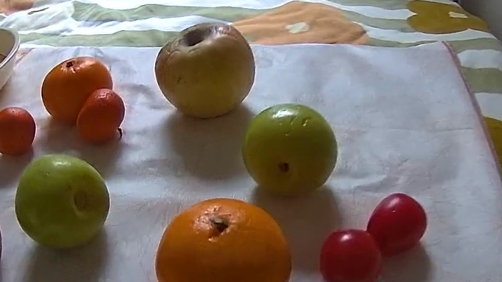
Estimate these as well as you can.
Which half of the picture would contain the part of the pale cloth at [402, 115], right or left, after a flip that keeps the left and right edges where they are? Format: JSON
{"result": "right"}
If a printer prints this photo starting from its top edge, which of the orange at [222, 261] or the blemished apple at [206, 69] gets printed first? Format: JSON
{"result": "the blemished apple"}
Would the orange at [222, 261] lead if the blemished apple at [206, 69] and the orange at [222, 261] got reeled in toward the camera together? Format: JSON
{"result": "yes"}
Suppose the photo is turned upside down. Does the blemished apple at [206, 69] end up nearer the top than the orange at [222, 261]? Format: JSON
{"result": "no"}
